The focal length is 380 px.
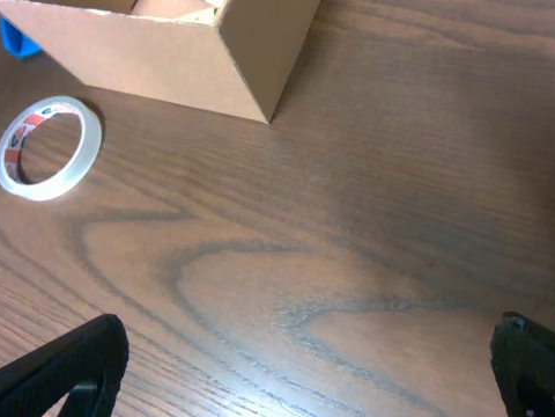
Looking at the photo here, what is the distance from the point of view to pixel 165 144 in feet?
1.02

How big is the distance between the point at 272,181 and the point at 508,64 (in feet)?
0.62

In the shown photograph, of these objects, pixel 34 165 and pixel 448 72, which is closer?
pixel 448 72

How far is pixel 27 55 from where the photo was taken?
38.0 centimetres

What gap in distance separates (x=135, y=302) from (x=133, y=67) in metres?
0.17

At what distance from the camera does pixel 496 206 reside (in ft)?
0.74

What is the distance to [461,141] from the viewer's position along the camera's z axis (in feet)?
0.80

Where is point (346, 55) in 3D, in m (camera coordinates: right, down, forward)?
(0.055, -0.122, 0.293)

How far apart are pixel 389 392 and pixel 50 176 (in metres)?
0.31

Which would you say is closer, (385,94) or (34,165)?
(385,94)

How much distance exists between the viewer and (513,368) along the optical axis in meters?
0.08

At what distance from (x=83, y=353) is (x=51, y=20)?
10.12 inches

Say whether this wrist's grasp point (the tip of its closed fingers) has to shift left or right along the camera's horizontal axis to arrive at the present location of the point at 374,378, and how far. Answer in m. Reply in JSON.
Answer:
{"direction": "right", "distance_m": 0.049}

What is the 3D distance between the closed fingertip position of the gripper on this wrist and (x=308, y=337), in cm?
14.6

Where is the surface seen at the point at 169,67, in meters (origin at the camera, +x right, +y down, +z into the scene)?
(-0.074, -0.098, 0.265)

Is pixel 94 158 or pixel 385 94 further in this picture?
pixel 94 158

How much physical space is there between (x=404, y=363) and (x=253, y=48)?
21.2cm

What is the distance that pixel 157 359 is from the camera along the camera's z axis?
0.838 ft

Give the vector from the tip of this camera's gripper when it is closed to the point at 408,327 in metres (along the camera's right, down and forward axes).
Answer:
(0.071, 0.036, 0.124)

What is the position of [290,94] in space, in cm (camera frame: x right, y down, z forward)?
(1.1, -9.0, 29.4)

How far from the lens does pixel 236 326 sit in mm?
248

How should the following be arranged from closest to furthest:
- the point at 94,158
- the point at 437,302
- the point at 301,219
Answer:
1. the point at 437,302
2. the point at 301,219
3. the point at 94,158

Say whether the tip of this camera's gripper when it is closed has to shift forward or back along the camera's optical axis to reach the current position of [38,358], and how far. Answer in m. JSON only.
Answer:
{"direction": "back", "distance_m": 0.022}

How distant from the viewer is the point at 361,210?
9.82 inches

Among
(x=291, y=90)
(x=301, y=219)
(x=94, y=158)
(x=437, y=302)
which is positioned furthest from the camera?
(x=94, y=158)

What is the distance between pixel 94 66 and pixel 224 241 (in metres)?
0.17

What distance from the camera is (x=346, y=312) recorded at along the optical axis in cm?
23.1
